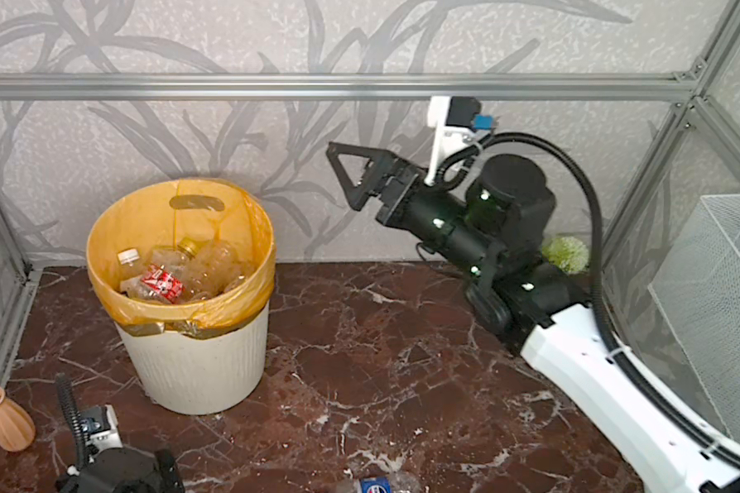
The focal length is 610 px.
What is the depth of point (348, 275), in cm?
122.0
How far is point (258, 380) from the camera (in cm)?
105.6
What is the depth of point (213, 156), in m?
1.087
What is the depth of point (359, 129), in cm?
104.7
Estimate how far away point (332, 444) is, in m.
0.981
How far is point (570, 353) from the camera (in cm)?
51.8
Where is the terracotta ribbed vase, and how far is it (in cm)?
(6, 423), 90.6 cm
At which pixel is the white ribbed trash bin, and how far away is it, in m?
(196, 375), 0.905 m
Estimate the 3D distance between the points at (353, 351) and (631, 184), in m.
0.597
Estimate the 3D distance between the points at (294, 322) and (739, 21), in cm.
81.5
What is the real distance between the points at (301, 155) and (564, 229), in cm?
55.8
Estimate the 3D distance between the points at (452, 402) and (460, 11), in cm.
61.0
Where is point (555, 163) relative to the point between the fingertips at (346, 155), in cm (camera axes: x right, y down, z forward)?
21.0, 2.1, -5.1
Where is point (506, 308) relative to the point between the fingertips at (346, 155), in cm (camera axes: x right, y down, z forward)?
13.4, 17.1, -12.1
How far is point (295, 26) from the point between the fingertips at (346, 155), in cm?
35.4
